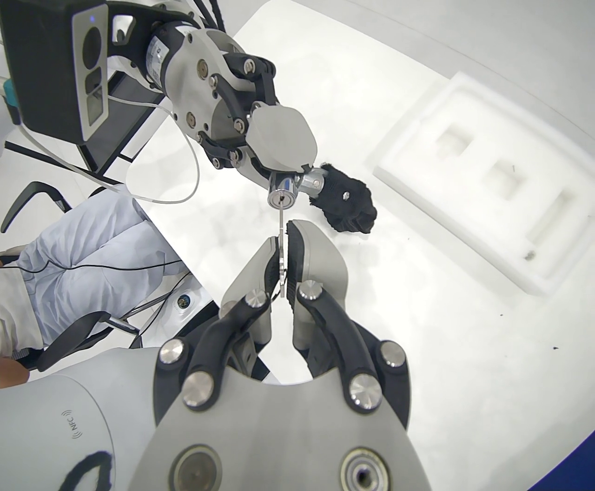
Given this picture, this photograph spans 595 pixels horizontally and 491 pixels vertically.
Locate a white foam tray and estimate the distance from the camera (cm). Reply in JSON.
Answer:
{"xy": [409, 180], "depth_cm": 34.0}

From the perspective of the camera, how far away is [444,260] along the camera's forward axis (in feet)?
1.14

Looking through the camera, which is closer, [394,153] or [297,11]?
[394,153]

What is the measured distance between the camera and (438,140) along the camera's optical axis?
0.34m

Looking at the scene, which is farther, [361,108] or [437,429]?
[361,108]

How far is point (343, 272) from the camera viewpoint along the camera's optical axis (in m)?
0.10

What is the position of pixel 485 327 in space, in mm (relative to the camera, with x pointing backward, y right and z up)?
(-319, 305, -144)

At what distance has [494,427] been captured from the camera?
29.5cm

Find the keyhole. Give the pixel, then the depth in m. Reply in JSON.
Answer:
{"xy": [281, 200], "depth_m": 0.151}

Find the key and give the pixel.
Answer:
(281,224)

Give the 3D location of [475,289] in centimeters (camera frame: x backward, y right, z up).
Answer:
(-33.0, 29.5, -8.7)

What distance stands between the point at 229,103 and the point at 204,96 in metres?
0.03

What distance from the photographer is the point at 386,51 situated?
16.28 inches

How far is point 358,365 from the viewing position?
2.45 inches

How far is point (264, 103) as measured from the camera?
0.470 feet

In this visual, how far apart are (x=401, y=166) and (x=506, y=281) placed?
0.801 ft

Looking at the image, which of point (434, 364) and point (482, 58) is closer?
point (434, 364)

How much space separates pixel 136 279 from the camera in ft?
2.08

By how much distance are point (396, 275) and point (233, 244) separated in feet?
1.02

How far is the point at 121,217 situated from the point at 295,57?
659 millimetres
